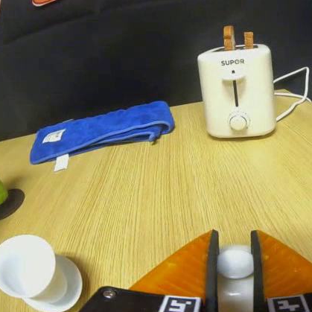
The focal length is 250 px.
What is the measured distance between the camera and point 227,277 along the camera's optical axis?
4.36 inches

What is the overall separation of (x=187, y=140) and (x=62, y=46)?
1.456ft

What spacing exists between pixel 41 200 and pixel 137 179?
0.175 meters

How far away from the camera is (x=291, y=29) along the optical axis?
46.9cm

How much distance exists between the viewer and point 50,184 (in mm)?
409

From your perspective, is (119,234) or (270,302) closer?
(270,302)

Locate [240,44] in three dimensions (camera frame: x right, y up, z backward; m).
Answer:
(0.198, 0.321, -0.512)

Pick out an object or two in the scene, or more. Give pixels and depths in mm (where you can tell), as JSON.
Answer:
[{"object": "teacup lid", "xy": [234, 264], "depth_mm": 117}, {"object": "open teacup", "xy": [24, 269]}]

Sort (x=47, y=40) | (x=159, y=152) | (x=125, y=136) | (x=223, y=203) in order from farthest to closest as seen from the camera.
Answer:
1. (x=47, y=40)
2. (x=125, y=136)
3. (x=159, y=152)
4. (x=223, y=203)

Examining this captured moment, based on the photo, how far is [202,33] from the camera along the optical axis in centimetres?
50.6

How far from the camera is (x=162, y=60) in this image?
557 mm

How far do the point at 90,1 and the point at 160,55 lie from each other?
25.6cm

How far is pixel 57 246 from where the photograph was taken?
25.5cm

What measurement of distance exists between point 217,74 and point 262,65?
76 mm

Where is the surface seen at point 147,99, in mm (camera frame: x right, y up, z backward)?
(-28, 169, -623)

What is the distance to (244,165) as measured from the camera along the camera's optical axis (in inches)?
12.68

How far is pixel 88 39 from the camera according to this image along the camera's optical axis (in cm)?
53.0

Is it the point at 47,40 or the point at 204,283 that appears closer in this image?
the point at 204,283
